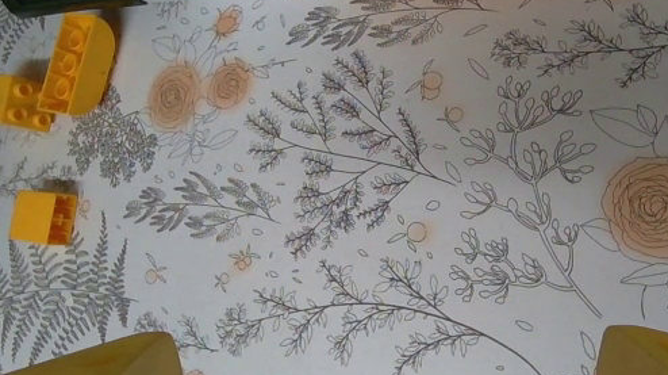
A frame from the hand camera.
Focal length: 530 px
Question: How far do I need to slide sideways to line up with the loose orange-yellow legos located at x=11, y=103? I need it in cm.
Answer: 23.5 to the left

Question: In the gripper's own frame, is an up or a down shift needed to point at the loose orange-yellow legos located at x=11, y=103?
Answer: down

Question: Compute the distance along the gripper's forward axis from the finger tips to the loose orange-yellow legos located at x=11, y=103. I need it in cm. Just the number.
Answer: 24.6

